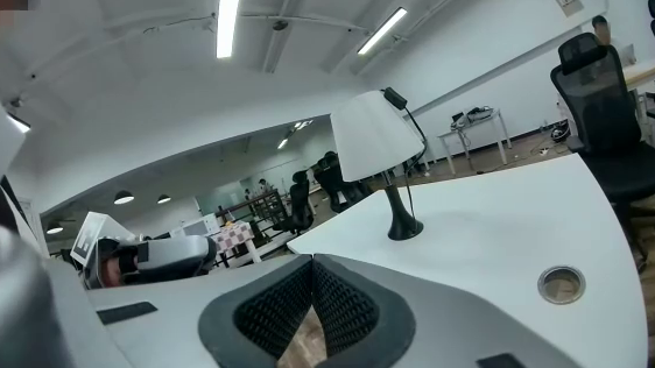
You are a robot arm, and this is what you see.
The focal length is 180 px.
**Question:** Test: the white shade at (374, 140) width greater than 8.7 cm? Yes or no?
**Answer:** Yes

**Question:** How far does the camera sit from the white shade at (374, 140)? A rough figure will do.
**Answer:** The white shade at (374, 140) sits about 0.35 m away.

